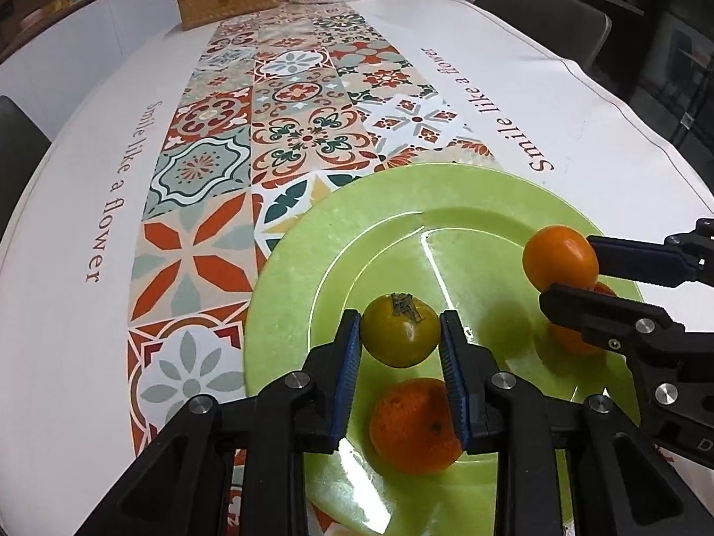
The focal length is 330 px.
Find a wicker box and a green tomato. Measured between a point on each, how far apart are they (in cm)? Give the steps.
Wicker box: pixel (219, 0), depth ≈ 52.5 cm
Green tomato: pixel (399, 329), depth ≈ 10.6 cm
Offset in the image plane ≈ 71.7 cm
Depth offset = 52.5 - 10.6 = 41.9 cm
Straight-line distance = √(offset in the image plane² + depth offset²) = √(71.7² + 41.9²) = 83.0 cm
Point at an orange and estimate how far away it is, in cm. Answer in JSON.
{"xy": [410, 430], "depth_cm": 10.2}
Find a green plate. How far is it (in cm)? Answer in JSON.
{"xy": [443, 233], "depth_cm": 19.6}
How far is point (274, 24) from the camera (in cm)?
49.5
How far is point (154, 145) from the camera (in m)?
0.257
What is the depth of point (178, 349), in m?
0.146
